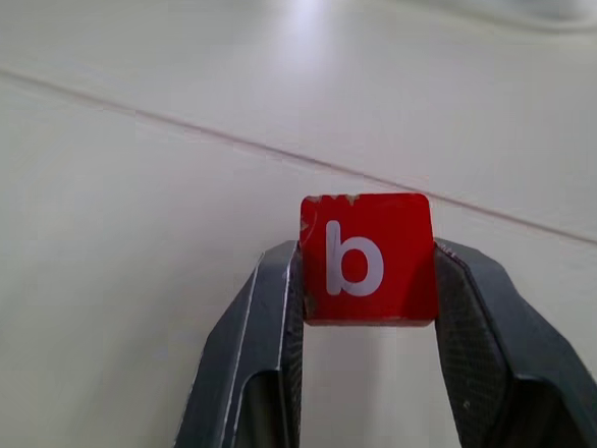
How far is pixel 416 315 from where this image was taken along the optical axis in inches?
3.58

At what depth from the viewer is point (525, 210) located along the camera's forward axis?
173 millimetres

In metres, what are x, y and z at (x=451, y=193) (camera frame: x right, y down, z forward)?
(0.066, -0.013, 0.174)

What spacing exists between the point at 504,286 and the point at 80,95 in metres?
0.197

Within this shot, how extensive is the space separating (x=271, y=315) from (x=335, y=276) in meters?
0.031

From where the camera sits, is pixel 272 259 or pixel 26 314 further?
pixel 26 314

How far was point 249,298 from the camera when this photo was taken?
7.2cm

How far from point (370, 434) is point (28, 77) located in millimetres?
215

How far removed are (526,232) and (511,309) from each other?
115mm

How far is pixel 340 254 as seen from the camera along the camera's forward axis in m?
0.098

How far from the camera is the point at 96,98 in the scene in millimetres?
189

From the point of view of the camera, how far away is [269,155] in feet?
0.583

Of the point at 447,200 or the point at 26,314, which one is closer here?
the point at 26,314

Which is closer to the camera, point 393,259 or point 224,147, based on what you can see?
point 393,259

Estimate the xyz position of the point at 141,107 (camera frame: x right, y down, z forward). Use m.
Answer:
(-0.074, -0.055, 0.188)

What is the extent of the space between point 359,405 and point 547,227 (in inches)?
4.68

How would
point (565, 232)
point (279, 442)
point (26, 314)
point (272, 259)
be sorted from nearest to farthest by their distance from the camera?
point (279, 442)
point (272, 259)
point (26, 314)
point (565, 232)

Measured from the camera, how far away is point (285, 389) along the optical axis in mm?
62

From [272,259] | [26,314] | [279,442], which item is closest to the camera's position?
[279,442]

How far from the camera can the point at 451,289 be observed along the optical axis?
0.082 m

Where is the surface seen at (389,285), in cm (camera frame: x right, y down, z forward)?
(2.1, 1.4, 9.4)

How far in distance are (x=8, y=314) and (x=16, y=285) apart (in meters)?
0.010

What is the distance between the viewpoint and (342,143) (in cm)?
18.8
